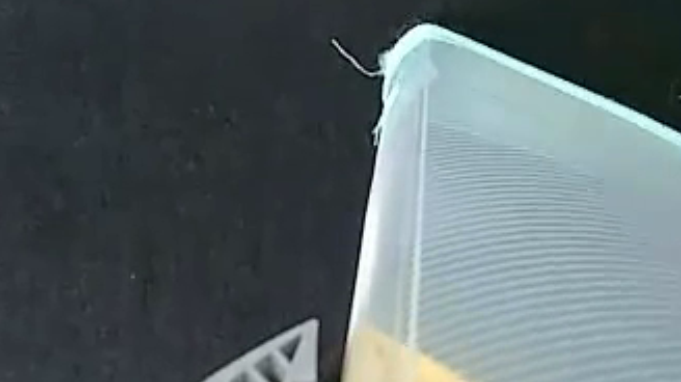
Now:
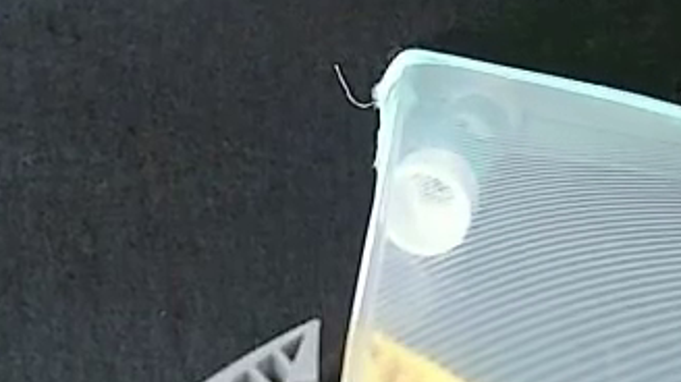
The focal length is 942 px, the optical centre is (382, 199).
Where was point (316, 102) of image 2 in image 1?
[309, 74]
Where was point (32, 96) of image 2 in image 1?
[13, 41]
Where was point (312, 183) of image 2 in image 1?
[298, 156]
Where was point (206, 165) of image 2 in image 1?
[190, 128]
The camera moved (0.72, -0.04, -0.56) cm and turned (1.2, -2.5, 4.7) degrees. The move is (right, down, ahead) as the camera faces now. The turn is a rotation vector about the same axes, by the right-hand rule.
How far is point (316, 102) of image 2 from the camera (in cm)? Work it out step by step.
Same point in image 1: (309, 74)
Lens distortion: small
With the camera's turn undone = (309, 74) rotated by (-1.2, 2.5, -4.7) degrees = (341, 99)
Parallax in x = 341 − 316 = 25 px
Pixels from centre = 341 − 382 = -41 px
Depth = (focal length × move right − pixels from centre × move ahead) ÷ parallax = (942 × 0.72 − (-41) × (-0.56)) ÷ 25 = (678.24 − 22.96) ÷ 25 = 655.28 ÷ 25 = 26.2 cm
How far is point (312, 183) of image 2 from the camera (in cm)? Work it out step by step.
Same point in image 1: (298, 156)
Lens distortion: small
With the camera's turn undone = (298, 156) rotated by (-1.2, 2.5, -4.7) degrees = (337, 181)
Parallax in x = 337 − 312 = 25 px
Pixels from centre = 337 − 382 = -45 px
Depth = (focal length × move right − pixels from centre × move ahead) ÷ parallax = (942 × 0.72 − (-45) × (-0.56)) ÷ 25 = (678.24 − 25.2) ÷ 25 = 653.04 ÷ 25 = 26.1 cm
